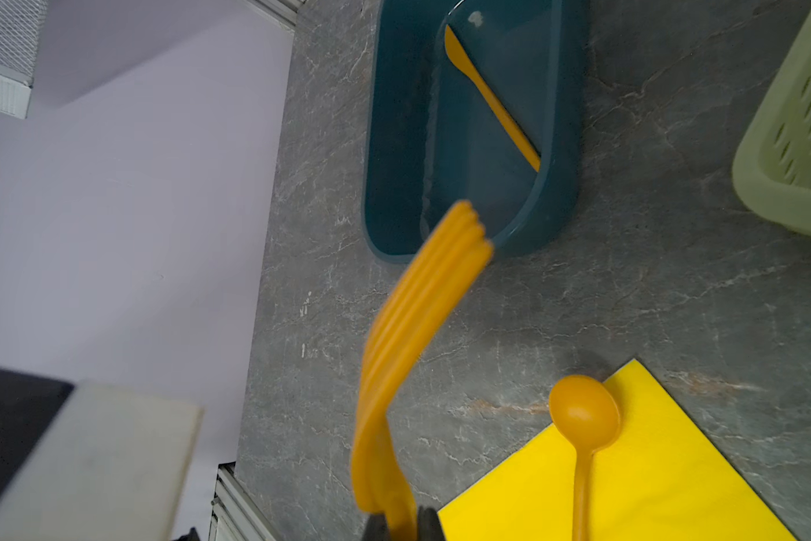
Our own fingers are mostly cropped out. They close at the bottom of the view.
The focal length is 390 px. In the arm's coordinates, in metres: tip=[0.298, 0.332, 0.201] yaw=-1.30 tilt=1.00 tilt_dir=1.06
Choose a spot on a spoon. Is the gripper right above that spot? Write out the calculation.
Spoon: pixel (584, 412)
Going straight down, the gripper lands at: (642, 444)
Error right in the image ~ -0.022 m
Error up in the image ~ 0.017 m
Image right, in the arm's axes = (cos(yaw), sin(yaw)) = (cos(-1.30), sin(-1.30)) = (0.267, -0.964)
Image up, in the arm's axes = (-sin(yaw), cos(yaw)) = (0.964, 0.267)
Move = error right * image right + error up * image up = -0.022 * (0.267, -0.964) + 0.017 * (0.964, 0.267) = (0.011, 0.026) m
New position = tip + move = (0.298, 0.332) + (0.011, 0.026) = (0.309, 0.358) m
Length of the move = sqrt(0.011**2 + 0.026**2) = 0.028 m
Lined up (within 0.02 m)? 0.028 >= 0.02, so no
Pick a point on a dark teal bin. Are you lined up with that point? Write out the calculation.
Dark teal bin: pixel (441, 153)
Going straight down, the gripper lands at: (642, 444)
Error right in the image ~ -0.136 m
Error up in the image ~ 0.220 m
Image right, in the arm's axes = (cos(yaw), sin(yaw)) = (cos(-1.30), sin(-1.30)) = (0.267, -0.964)
Image up, in the arm's axes = (-sin(yaw), cos(yaw)) = (0.964, 0.267)
Move = error right * image right + error up * image up = -0.136 * (0.267, -0.964) + 0.220 * (0.964, 0.267) = (0.176, 0.190) m
New position = tip + move = (0.298, 0.332) + (0.176, 0.190) = (0.474, 0.522) m
Length of the move = sqrt(0.176**2 + 0.190**2) = 0.259 m
Lined up (within 0.02 m)? 0.259 >= 0.02, so no
